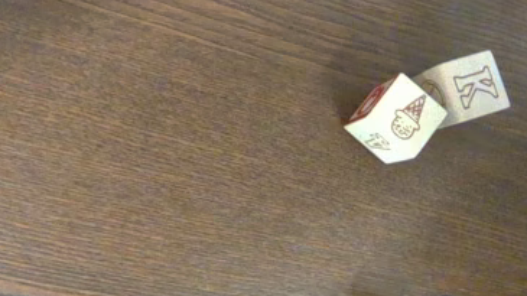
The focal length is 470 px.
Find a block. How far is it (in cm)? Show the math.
Location: (394, 122)
Endpoints: (372, 150), (421, 90)
Size in pixels = √((421 − 372)² + (150 − 90)²) = 77 px
Real size ≈ 3.7 cm
Distance = focal length × real size ÷ size in pixels = 470 × 3.7 ÷ 77 = 22.6 cm
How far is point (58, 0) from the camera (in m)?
0.24
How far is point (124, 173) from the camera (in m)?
0.23
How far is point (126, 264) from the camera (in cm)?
22.8
